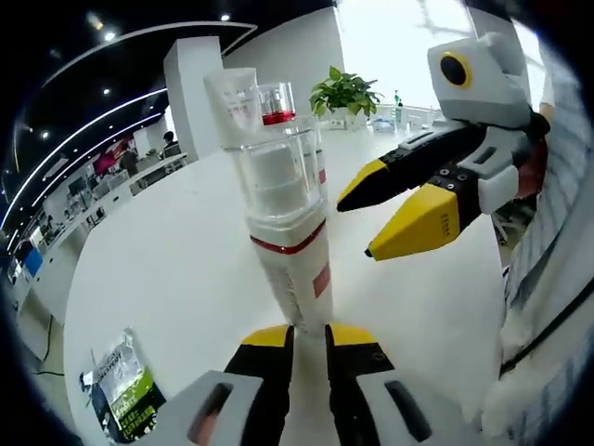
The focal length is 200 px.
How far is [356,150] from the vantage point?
1.630ft

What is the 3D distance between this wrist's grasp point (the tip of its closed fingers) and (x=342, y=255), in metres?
0.073

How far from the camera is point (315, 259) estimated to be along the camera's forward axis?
0.295 feet

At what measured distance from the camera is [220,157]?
745 millimetres

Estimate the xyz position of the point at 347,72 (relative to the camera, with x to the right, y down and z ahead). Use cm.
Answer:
(49.0, -190.3, 167.4)

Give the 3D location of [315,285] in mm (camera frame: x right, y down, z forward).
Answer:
(5, 26, 97)

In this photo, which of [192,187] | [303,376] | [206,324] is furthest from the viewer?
[192,187]

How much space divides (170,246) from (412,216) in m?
0.294

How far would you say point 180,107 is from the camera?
1775mm

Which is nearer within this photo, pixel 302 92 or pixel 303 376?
pixel 303 376

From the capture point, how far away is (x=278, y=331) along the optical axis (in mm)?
96

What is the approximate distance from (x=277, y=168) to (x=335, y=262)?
0.405 feet

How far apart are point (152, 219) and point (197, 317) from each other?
1.095 ft

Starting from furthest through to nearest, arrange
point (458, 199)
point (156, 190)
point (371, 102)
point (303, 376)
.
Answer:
point (371, 102), point (156, 190), point (303, 376), point (458, 199)

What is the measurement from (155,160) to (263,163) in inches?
144.99

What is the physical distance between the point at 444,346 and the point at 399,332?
3.6 cm

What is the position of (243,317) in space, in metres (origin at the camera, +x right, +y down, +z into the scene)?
(-0.049, 0.065, 0.139)

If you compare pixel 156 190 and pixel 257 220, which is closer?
pixel 257 220

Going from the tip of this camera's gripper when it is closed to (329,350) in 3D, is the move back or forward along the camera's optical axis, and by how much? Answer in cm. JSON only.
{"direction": "back", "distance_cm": 4.4}

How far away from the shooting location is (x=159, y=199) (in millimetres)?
457

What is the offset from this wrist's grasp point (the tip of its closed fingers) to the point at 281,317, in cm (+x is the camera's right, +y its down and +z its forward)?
(-1.5, 1.1, 1.1)

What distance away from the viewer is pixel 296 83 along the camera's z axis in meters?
2.006

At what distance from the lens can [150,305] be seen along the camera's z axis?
0.152 m

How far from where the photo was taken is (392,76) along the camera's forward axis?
1480 mm

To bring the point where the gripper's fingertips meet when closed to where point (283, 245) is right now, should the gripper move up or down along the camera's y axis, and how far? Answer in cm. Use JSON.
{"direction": "up", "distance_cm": 4.6}

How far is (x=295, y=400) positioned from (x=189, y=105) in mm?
2785

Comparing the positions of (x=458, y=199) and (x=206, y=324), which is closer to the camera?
(x=458, y=199)
